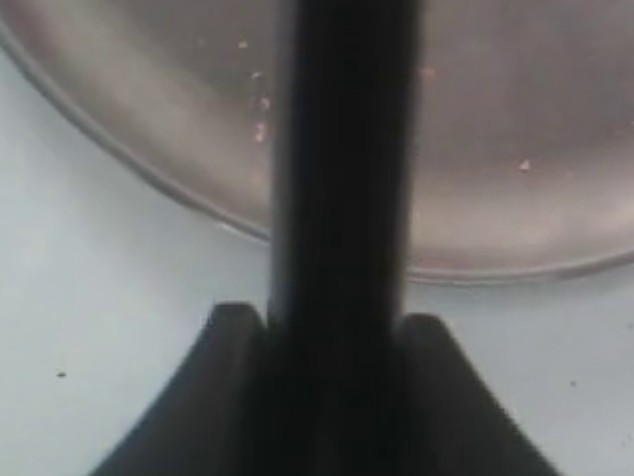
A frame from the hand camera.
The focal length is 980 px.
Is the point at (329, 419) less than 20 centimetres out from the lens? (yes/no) Yes.
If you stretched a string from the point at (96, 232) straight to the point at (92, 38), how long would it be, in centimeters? The vector from the point at (96, 232) to the point at (92, 38) has a length of 4.7 centimetres.
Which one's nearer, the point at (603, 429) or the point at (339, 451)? Between the point at (603, 429) and the point at (339, 451), the one closer to the camera is the point at (339, 451).
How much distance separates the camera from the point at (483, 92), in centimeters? The point at (483, 92) is at a depth of 24.4 centimetres.
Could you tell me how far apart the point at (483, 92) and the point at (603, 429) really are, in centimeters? In the real scene, the point at (483, 92) and the point at (603, 429) are separated by 9.3 centimetres, point to point.
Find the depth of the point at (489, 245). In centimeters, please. The z-distance from the camera to the point at (489, 245) is 24.5 centimetres.
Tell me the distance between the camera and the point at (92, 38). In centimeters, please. Measured from the camera, the point at (92, 38) is 23.2 centimetres away.
